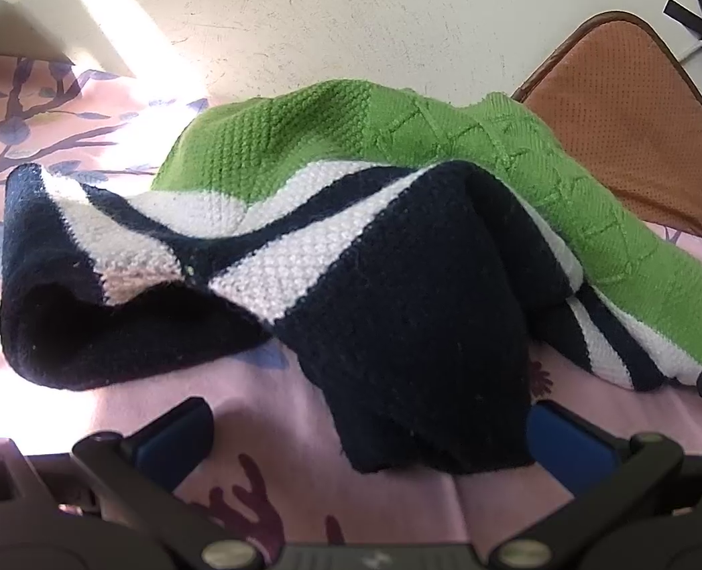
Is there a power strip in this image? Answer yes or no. No.
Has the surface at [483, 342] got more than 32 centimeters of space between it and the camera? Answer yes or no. No.
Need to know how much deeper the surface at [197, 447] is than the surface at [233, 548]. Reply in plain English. My estimate is 6.7 centimeters.
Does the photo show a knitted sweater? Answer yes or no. Yes.
